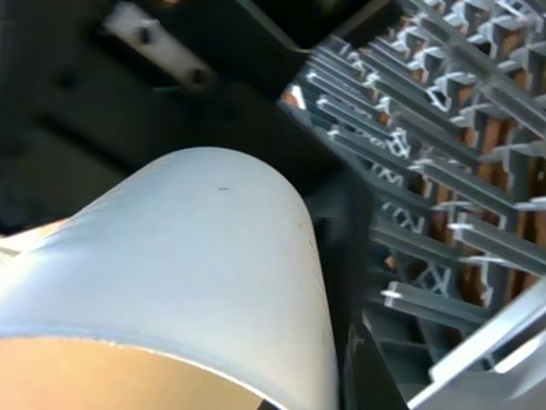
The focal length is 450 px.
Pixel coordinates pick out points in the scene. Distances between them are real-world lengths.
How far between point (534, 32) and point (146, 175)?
29.4 centimetres

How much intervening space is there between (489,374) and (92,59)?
0.648 feet

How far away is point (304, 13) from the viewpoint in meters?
0.137

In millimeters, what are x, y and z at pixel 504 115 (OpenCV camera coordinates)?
(165, -64, 303)

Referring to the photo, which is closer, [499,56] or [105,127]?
[105,127]

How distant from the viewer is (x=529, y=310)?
153 mm

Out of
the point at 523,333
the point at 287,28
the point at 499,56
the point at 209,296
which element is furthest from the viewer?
the point at 499,56

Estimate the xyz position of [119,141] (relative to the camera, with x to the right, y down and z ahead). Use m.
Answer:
(-0.048, -0.020, 0.150)

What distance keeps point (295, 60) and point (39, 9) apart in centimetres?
7.1

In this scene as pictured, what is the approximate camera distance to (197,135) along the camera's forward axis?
0.153 m

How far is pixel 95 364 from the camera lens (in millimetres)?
115

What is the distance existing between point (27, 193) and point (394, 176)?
286 millimetres

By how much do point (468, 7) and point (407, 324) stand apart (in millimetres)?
268

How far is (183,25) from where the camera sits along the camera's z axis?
14.1cm

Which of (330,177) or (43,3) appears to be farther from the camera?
(330,177)

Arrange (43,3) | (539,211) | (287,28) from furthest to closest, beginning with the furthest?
(539,211)
(287,28)
(43,3)

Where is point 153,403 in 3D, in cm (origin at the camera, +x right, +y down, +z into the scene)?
(-2.9, 5.0, 11.9)

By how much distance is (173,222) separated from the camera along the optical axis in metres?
0.093

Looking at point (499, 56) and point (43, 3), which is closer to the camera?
point (43, 3)

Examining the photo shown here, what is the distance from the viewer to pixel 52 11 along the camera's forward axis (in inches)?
4.31

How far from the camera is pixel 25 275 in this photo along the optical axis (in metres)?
0.078

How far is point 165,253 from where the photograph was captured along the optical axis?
0.082 m

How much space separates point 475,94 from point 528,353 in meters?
0.209
